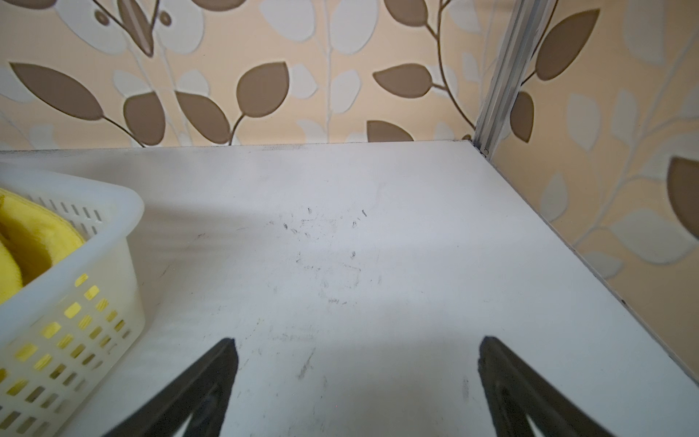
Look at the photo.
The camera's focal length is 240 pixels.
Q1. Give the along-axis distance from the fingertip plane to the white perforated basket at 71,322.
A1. The forward distance from the fingertips along the gripper's pointing direction to the white perforated basket at 71,322 is 37mm.

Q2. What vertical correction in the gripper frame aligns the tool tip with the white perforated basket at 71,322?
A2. The up/down offset of the white perforated basket at 71,322 from the tool axis, in the end effector's frame, is 27mm down.

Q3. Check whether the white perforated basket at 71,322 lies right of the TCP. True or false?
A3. false

